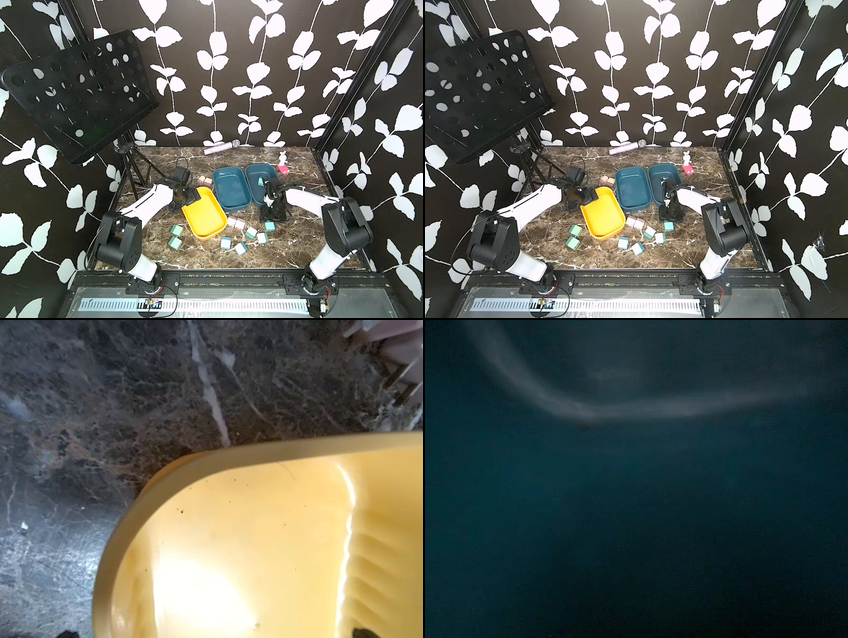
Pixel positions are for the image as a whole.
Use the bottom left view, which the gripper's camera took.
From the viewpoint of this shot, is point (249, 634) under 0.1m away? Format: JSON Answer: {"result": false}
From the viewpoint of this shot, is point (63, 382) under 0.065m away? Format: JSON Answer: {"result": false}
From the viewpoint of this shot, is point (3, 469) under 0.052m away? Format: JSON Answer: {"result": false}
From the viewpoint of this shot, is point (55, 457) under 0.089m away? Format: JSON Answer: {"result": false}
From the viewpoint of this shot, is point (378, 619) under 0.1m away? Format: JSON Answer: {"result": false}
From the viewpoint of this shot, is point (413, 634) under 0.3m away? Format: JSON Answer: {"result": true}
